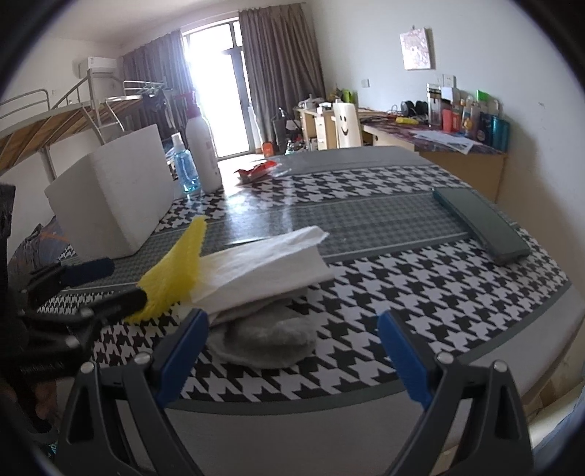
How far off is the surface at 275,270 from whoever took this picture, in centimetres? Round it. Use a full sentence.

The surface at 275,270 appears at a camera distance of 15 cm.

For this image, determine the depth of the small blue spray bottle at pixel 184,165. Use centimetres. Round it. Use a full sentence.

The small blue spray bottle at pixel 184,165 appears at a camera distance of 39 cm.

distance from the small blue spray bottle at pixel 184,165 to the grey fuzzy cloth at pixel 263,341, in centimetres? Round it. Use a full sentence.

The small blue spray bottle at pixel 184,165 and the grey fuzzy cloth at pixel 263,341 sit about 40 cm from each other.

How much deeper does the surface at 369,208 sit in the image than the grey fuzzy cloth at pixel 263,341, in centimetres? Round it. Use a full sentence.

From the camera, the surface at 369,208 is more distant than the grey fuzzy cloth at pixel 263,341 by 14 cm.

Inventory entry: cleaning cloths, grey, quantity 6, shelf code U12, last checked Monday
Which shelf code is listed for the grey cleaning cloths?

U12

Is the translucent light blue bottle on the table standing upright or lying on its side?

Standing upright

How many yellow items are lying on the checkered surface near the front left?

Just one

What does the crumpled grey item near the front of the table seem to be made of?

It seems to be made of soft fabric.

